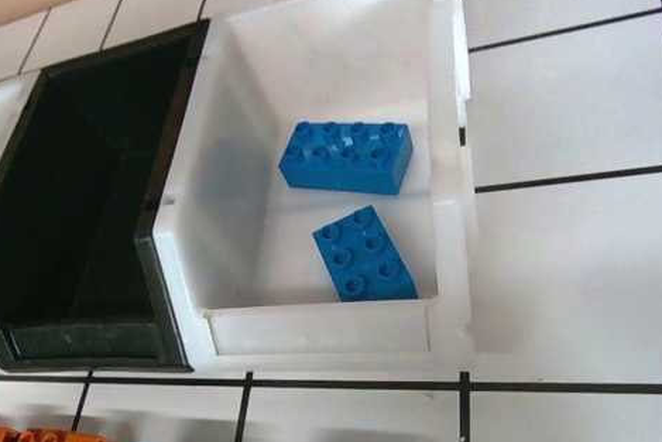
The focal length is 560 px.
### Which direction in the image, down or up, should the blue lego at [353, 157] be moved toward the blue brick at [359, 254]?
Down.

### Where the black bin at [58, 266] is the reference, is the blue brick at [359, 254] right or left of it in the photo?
Right.

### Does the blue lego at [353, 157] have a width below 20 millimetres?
No.

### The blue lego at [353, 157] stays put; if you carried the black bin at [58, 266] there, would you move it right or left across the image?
Right.

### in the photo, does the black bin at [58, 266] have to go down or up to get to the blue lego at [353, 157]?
Up.

